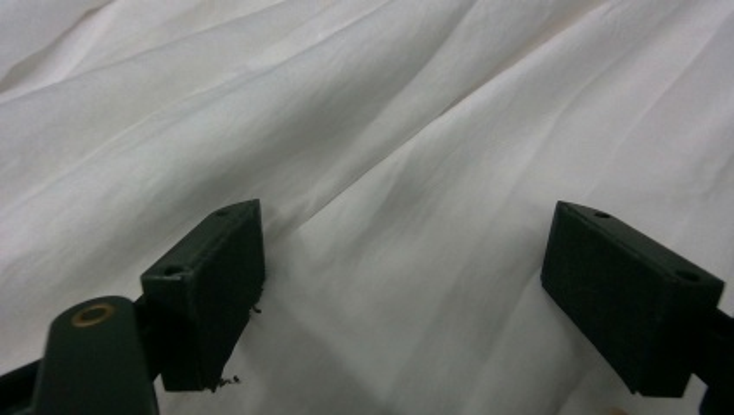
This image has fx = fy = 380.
1. Estimate the true distance between the surface at (397,393) and the surface at (509,272). Answer in a sentence.
It's about 5.3cm.
2. distance camera the surface at (393,175)
Answer in a sentence.
The camera is 13.5cm from the surface at (393,175).
3. How far apart, point to point, are the surface at (393,175) and the surface at (689,217)? Tell me briefly.
Estimated: 10.1cm.
4. Work out how far the surface at (397,393) is from the camera's viewpoint. Tell me briefly.
Approximately 11.2cm.
5. Work out how far the surface at (724,194) is from the camera's viewpoint. Answer in a sentence.
It's roughly 12.7cm from the lens.
6. please estimate depth for the surface at (509,272)
Tell me briefly.
Estimated at 12.6cm.
7. How much farther into the scene does the surface at (708,21) lie than the surface at (689,217)? Tell me briefly.
3.2cm farther.
8. how about the surface at (345,379), is it farther than 30cm from the camera
True or false?
false
